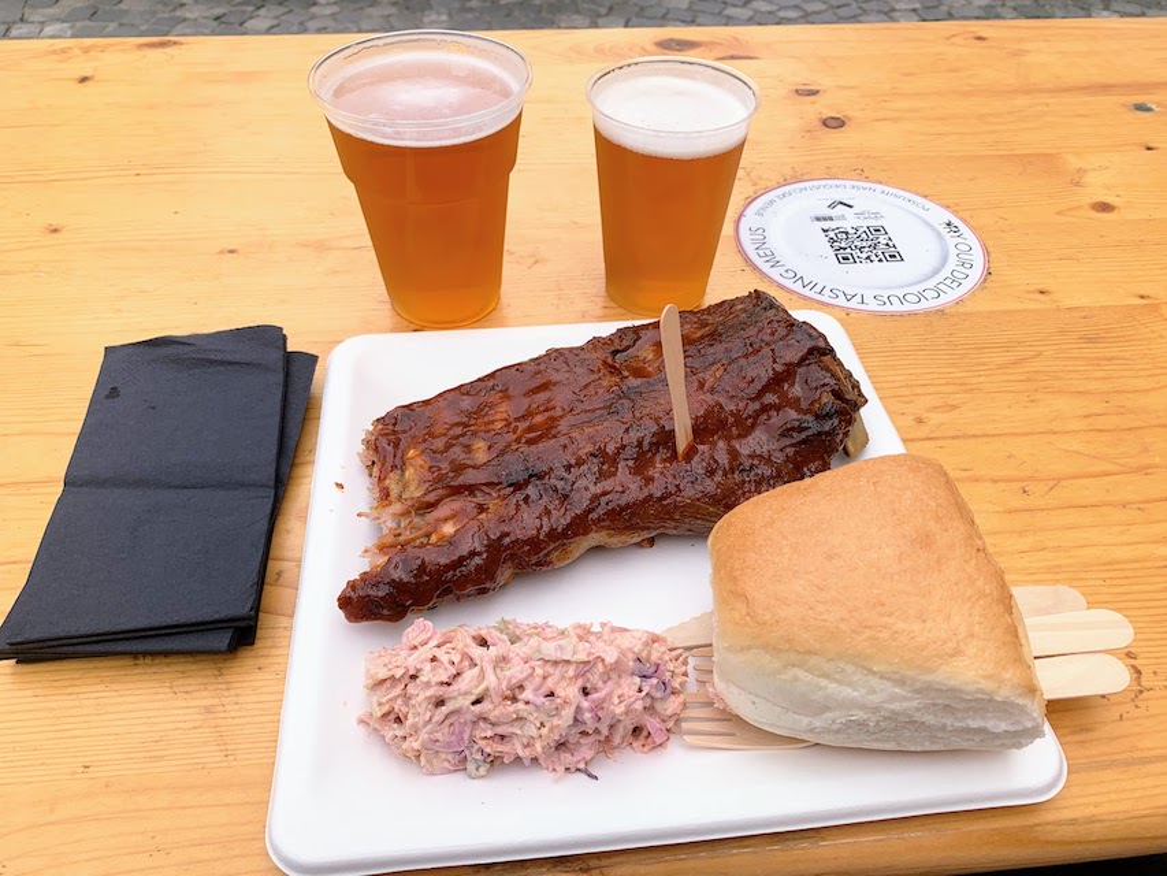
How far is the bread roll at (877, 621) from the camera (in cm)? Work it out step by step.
Endpoints: (712, 638), (1027, 638)
True size ≈ 9.9 cm
Size in pixels = 1027 − 712 = 315 px
Focal length ≈ 900 px
Distance = focal length × true size / size in pixels = 900 × 9.9 / 315 = 28.3 cm
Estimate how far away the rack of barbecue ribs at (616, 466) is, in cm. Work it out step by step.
Endpoints: (370, 512), (855, 376)
True size ≈ 19.8 cm
Size in pixels = √((855 − 370)² + (512 − 376)²) = 504 px
Distance = focal length × true size / size in pixels = 900 × 19.8 / 504 = 35.4 cm
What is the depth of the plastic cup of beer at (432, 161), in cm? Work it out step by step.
Endpoints: (419, 29), (419, 328)
True size ≈ 13.5 cm
Size in pixels = 328 − 29 = 299 px
Distance = focal length × true size / size in pixels = 900 × 13.5 / 299 = 40.6 cm
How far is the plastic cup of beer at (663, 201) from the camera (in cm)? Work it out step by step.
Endpoints: (668, 57), (694, 307)
True size ≈ 12.0 cm
Size in pixels = √((694 − 668)² + (307 − 57)²) = 251 px
Distance = focal length × true size / size in pixels = 900 × 12.0 / 251 = 43.0 cm
